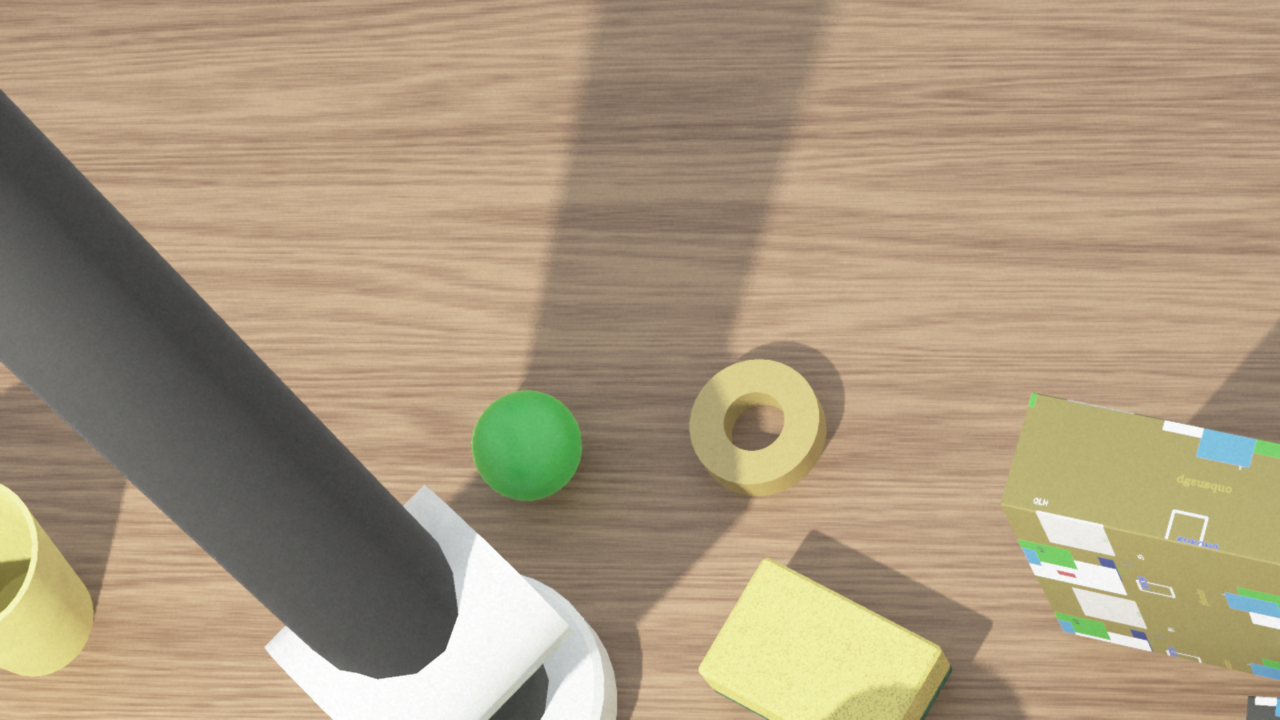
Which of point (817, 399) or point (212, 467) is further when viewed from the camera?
point (817, 399)

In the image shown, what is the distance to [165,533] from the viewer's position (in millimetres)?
2094

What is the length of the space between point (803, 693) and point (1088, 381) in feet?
0.723

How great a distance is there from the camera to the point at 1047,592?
1.893m

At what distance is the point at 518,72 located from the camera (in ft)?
7.023

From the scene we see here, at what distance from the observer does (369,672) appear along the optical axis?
183.7cm

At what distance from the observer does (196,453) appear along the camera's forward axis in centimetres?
166.1

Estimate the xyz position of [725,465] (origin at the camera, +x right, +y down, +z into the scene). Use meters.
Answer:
(0.044, 0.054, 2.009)

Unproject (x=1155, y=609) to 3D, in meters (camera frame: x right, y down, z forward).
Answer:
(0.244, 0.118, 1.863)

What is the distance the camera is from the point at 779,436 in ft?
6.586

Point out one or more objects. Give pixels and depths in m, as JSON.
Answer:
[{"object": "sponge", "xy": [820, 655], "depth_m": 1.943}]

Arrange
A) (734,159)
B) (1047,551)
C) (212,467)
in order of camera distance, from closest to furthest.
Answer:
1. (212,467)
2. (1047,551)
3. (734,159)

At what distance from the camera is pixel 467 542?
6.080 feet

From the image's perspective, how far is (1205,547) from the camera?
174.3 cm

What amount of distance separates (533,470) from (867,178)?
0.239 m

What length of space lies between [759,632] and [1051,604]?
0.485ft

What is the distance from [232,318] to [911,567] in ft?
1.330
